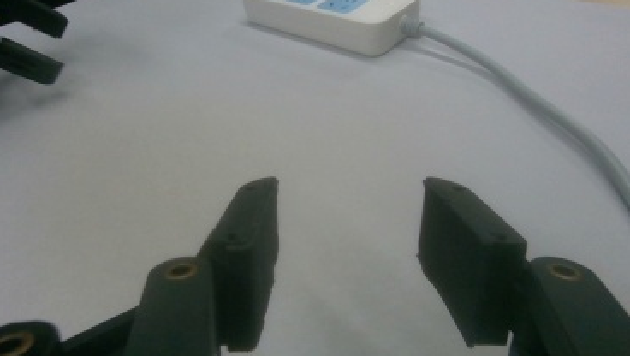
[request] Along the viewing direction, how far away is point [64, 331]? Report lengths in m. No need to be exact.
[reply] 0.17 m
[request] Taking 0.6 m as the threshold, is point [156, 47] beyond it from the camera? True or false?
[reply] false
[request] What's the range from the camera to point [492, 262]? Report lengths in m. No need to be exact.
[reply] 0.07 m
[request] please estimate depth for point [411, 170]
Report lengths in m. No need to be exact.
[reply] 0.21 m
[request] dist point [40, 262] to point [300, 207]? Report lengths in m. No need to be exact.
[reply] 0.14 m
